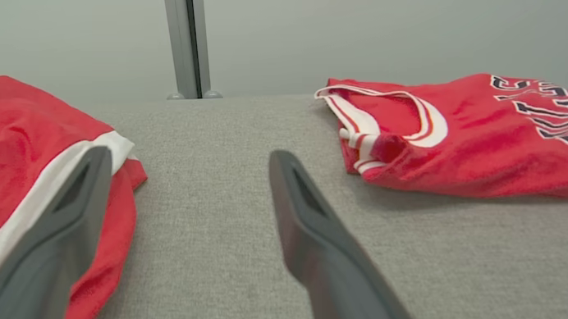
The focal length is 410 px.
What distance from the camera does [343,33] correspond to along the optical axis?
68.6 cm

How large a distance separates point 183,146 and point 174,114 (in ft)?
0.242

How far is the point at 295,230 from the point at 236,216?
183 millimetres

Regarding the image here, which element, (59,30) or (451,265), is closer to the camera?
(451,265)

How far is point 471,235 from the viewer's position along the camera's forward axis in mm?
268

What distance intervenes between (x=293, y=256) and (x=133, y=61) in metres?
0.682

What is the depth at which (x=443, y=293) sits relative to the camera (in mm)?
232

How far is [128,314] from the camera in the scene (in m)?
0.202

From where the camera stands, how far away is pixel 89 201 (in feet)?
0.259

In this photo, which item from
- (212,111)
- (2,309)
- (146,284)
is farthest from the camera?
(212,111)

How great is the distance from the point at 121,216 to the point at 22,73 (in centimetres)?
63.9

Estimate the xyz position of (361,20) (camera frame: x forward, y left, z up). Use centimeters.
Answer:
(67.7, -12.2, 22.6)

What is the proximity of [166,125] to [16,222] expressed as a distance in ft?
0.694

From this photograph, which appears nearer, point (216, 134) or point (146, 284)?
point (146, 284)

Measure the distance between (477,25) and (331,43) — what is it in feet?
0.733

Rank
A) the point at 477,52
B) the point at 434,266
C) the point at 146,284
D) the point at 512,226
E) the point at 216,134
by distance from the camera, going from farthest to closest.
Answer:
the point at 477,52
the point at 216,134
the point at 512,226
the point at 434,266
the point at 146,284

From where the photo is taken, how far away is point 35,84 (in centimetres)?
68.9

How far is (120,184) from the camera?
237 millimetres

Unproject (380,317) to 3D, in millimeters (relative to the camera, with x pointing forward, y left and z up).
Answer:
(71, -15, -26)

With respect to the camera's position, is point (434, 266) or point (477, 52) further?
point (477, 52)

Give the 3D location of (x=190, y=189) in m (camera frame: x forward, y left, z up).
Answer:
(0.287, 0.068, -0.021)

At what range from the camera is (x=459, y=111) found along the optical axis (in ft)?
1.139

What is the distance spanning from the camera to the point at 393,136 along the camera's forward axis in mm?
260
